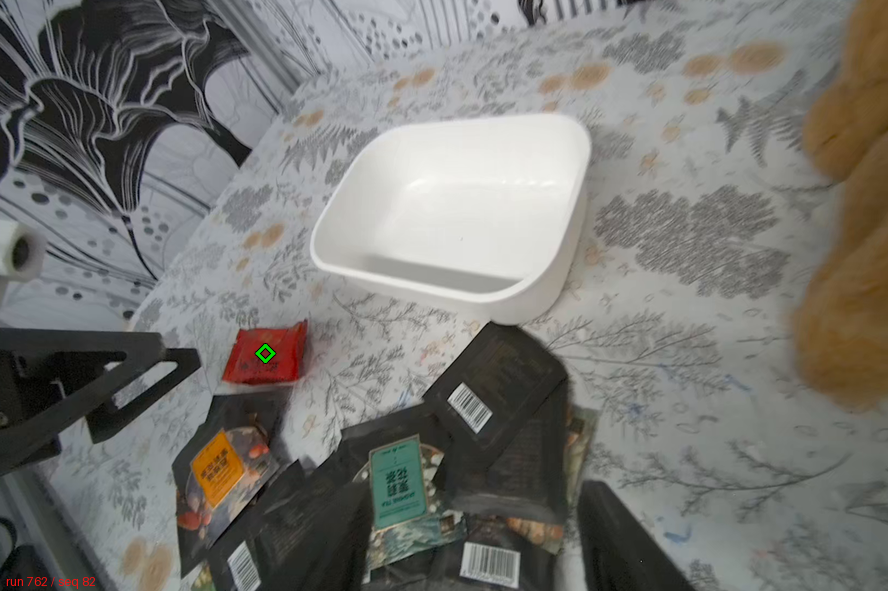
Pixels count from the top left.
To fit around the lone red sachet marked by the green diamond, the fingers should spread 5.8 cm.
